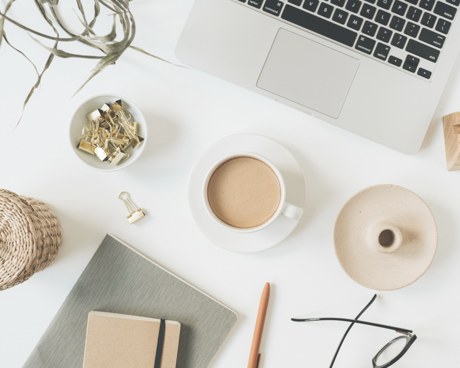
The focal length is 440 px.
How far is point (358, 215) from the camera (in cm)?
52.8
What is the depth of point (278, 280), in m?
0.566
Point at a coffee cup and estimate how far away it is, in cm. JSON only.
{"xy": [246, 193], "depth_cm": 51.7}
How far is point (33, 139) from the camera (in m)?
0.564
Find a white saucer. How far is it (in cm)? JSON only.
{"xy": [278, 161], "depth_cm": 54.0}
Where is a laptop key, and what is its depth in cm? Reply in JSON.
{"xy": [319, 25], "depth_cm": 51.5}
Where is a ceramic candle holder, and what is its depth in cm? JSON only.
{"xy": [385, 237], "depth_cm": 53.7}
